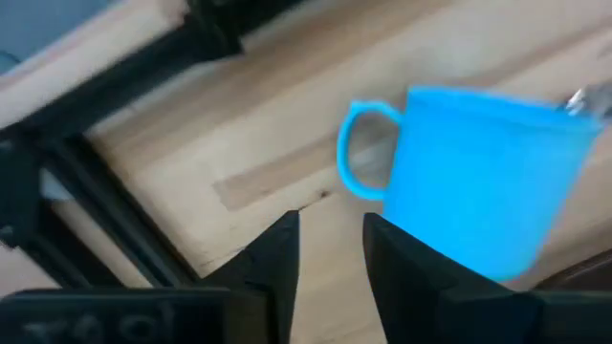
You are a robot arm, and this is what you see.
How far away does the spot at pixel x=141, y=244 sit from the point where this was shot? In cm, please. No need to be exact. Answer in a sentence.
The range from the camera to the spot at pixel x=141, y=244 is 20 centimeters.

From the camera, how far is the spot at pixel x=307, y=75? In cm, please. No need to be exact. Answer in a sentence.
The spot at pixel x=307, y=75 sits 18 centimeters from the camera.

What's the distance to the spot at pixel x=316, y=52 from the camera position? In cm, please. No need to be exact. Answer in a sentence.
From where the picture was taken, the spot at pixel x=316, y=52 is about 18 centimeters away.

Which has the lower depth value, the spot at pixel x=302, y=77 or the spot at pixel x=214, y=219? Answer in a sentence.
Of the two, the spot at pixel x=302, y=77 and the spot at pixel x=214, y=219, the one nearest the camera is the spot at pixel x=302, y=77.

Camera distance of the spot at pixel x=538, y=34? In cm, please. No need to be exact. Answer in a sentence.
The distance from the camera to the spot at pixel x=538, y=34 is 18 centimeters.

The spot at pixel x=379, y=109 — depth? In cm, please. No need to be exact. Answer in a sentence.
Along the camera's viewing axis, the spot at pixel x=379, y=109 is 19 centimeters out.

